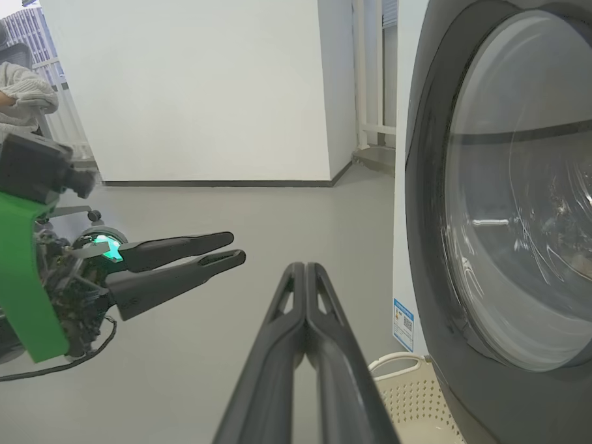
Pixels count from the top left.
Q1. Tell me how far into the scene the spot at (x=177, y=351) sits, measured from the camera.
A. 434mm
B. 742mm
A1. B

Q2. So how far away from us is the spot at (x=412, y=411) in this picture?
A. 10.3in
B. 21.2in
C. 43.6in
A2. B

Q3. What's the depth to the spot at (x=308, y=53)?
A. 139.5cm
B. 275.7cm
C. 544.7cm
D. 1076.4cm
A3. A

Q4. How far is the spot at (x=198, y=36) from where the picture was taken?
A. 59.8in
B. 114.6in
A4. A

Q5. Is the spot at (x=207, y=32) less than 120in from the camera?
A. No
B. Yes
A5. B

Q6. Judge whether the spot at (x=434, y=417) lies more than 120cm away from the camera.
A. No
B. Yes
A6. A

